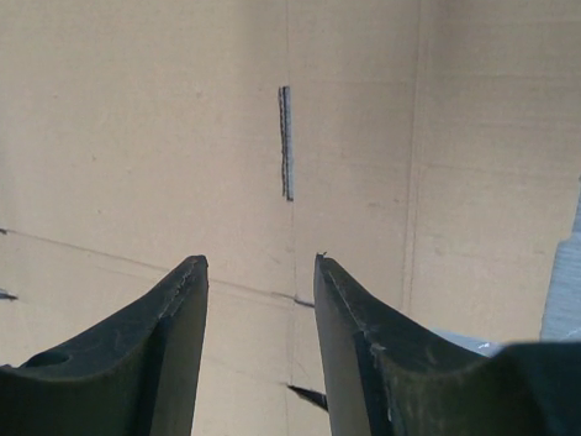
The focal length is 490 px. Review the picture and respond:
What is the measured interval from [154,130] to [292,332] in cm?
14.4

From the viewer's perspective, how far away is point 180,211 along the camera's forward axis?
29.3 centimetres

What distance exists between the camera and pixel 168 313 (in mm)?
97

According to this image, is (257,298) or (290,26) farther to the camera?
(257,298)

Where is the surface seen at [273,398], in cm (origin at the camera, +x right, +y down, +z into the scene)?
(-1.2, 11.7, 31.8)

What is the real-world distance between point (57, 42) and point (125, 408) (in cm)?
28.6

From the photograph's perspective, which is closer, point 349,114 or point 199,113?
point 349,114

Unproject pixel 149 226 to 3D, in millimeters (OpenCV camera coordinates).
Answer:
(-91, 5, 308)

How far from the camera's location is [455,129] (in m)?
0.210

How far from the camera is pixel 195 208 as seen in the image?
286mm

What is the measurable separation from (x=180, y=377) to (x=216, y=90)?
0.594 feet

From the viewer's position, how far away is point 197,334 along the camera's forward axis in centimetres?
12.6

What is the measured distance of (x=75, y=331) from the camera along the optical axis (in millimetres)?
388

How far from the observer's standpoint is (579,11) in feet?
0.583

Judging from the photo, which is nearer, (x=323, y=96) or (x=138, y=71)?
(x=323, y=96)

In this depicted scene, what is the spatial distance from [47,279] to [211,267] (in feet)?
0.551

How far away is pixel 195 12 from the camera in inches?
9.46
